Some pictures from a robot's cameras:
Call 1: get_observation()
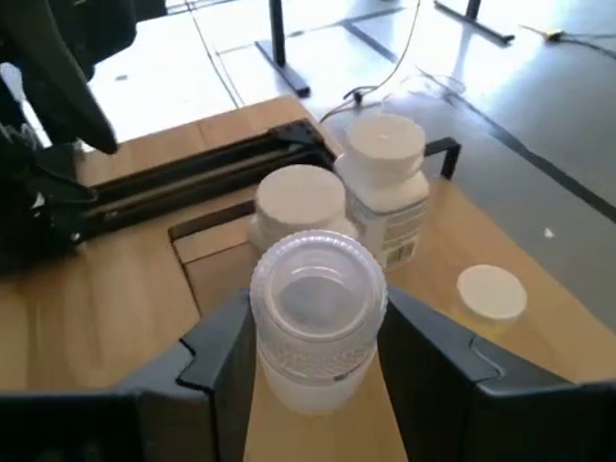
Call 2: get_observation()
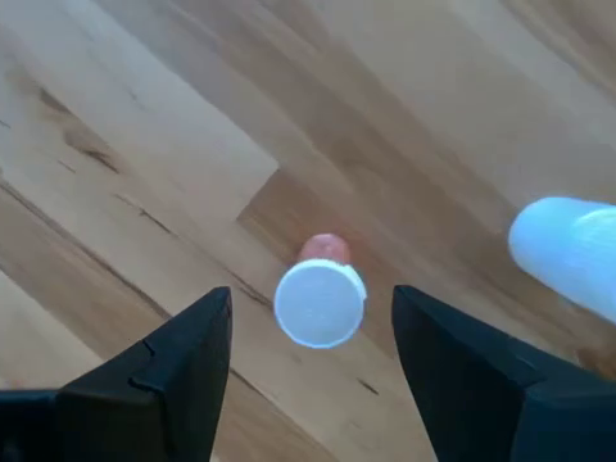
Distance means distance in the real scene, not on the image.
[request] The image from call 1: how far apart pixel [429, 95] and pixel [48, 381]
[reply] That's roughly 228.4 centimeters.
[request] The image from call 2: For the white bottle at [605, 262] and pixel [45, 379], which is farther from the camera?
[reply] Pixel [45, 379] is farther.
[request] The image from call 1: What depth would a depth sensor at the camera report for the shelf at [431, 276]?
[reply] It's roughly 25.4 centimeters from the lens.
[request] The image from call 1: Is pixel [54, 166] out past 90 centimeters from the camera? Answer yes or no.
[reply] No
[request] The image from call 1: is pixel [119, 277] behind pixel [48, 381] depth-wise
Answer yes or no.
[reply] Yes
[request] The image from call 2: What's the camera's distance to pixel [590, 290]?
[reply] 12.5 centimeters or so.
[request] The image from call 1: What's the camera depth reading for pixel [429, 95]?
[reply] 228.0 centimeters or so.
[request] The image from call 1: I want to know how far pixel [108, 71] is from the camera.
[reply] Approximately 252.3 centimeters.
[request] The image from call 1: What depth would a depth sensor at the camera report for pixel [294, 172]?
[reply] I'd say 19.1 centimeters.
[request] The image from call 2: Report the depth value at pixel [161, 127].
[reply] 18.0 centimeters, roughly.
